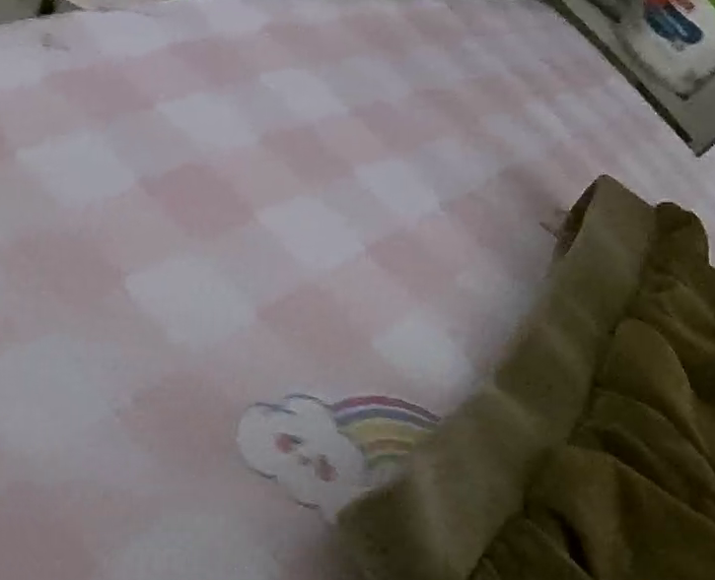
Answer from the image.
(1) Find which of the spot at pixel x=125, y=437 and the spot at pixel x=471, y=363 lies farther from the camera. Answer in a sentence.
Solution: My answer is the spot at pixel x=471, y=363.
(2) Who's farther from the camera here, the spot at pixel x=147, y=397 or the spot at pixel x=176, y=184? Tell me briefly.
Solution: Probably the spot at pixel x=176, y=184.
(3) how far away is the spot at pixel x=27, y=309 from the camera in this shot
[inches] Tell me briefly.
Solution: About 6.4 in from the camera.
(4) What's the distance between the spot at pixel x=27, y=309 and the spot at pixel x=288, y=182? [inches] Answer in a sentence.
Solution: That's roughly 3.9 in.
(5) Please give distance of the spot at pixel x=125, y=437 from the spot at pixel x=471, y=363. [inches] Tell me briefly.
Solution: Best guess: 4.5 in.
(6) Judging by depth only, is the spot at pixel x=288, y=182 nearer to the viewer than the spot at pixel x=444, y=160?
Solution: Yes
(7) Length of the straight line joining the spot at pixel x=176, y=184 and the spot at pixel x=147, y=397? [inches] Tell me briefly.
Solution: Around 2.8 in, point to point.
